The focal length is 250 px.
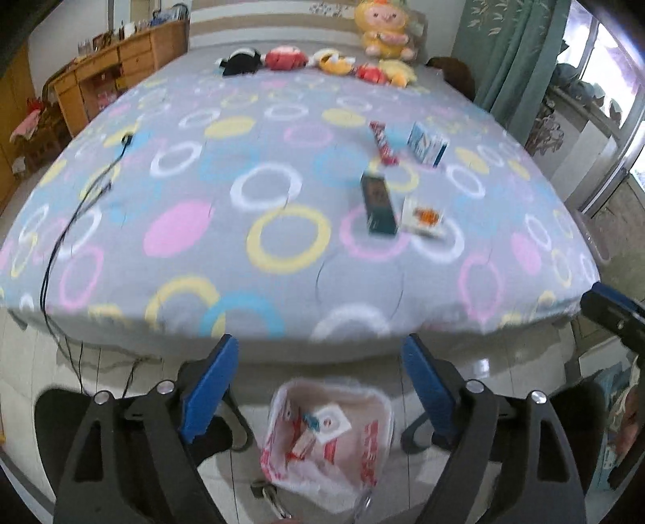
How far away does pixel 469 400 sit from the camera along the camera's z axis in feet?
0.206

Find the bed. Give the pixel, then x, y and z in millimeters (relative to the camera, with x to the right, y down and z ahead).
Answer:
(202, 226), at (-157, -60, 300)

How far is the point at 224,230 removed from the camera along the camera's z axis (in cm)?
30.0

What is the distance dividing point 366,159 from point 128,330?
0.475 meters

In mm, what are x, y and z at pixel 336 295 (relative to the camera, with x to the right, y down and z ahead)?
(18, 27, 274)

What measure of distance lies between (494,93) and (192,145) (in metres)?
1.594

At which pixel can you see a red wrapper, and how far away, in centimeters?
[383,143], 42.8 centimeters

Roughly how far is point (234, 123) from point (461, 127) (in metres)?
0.719

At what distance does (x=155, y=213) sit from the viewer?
305 mm

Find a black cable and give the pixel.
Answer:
[63, 234]

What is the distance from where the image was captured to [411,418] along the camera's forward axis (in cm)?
59.6

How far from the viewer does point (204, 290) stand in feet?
0.843

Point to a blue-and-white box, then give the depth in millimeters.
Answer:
(427, 143), 409 millimeters

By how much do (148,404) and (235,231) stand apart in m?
0.266

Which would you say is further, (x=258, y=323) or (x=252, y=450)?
(x=252, y=450)

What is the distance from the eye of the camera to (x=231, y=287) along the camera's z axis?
0.864ft

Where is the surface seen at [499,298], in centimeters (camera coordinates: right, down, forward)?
(27.5, 4.1, 30.4)

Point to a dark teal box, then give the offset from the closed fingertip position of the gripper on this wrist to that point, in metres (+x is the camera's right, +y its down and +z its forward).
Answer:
[378,202], offset (0.083, -0.132, 0.204)

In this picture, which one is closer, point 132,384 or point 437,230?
point 437,230

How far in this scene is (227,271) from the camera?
0.272 metres

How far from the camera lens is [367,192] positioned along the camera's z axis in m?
0.350

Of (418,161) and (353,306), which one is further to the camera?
(418,161)
